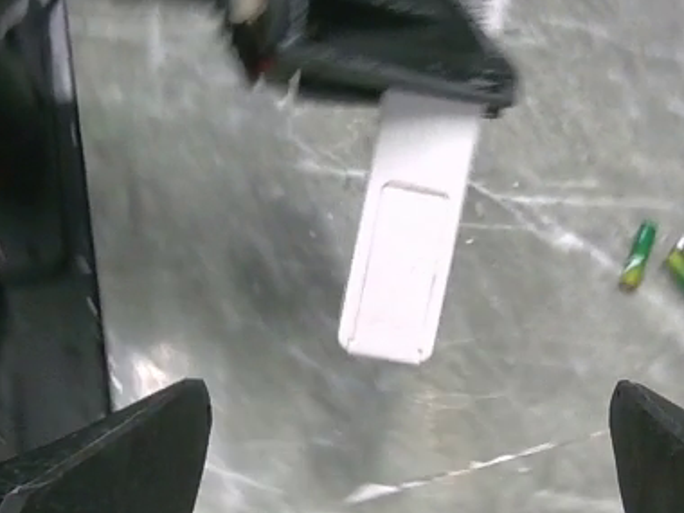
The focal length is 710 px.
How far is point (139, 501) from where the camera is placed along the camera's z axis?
0.119m

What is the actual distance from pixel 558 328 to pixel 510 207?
80mm

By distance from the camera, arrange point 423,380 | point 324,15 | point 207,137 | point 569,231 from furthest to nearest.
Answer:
point 207,137 > point 569,231 > point 423,380 > point 324,15

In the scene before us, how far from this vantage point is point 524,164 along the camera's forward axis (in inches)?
16.98

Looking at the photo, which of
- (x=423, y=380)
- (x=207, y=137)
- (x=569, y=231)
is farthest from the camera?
(x=207, y=137)

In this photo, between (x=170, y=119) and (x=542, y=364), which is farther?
(x=170, y=119)

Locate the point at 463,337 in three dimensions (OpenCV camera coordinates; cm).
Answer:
(6.7, 4.4, 38.1)

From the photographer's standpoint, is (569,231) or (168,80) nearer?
(569,231)

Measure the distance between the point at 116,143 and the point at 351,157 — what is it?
0.138 m

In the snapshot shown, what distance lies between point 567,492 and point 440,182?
0.189 metres

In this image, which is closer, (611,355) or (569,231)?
(611,355)

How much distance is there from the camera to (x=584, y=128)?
1.455 feet

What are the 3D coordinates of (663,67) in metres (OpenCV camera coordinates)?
(0.217, -0.129, 0.466)

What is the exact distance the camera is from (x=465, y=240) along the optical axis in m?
0.408

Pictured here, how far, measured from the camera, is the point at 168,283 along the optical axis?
399mm

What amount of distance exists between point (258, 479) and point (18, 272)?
167mm

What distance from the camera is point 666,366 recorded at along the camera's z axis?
0.371m

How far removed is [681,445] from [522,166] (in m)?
0.346

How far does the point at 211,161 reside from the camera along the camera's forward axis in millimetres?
434

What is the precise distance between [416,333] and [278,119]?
23.2 centimetres

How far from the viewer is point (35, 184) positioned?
416 mm

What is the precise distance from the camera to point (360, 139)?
1.445 feet

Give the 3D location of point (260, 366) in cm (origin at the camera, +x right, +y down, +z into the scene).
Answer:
(-4.2, 5.8, 37.6)
